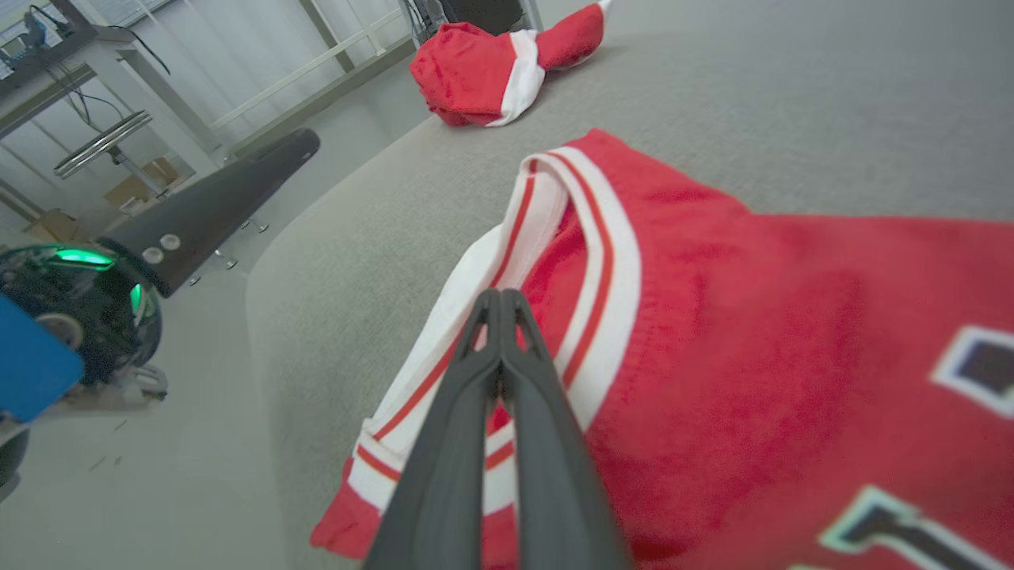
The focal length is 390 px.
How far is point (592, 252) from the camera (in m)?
0.121
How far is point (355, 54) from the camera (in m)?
2.247
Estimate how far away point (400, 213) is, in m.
0.290
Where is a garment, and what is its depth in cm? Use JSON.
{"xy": [480, 70], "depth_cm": 33.9}
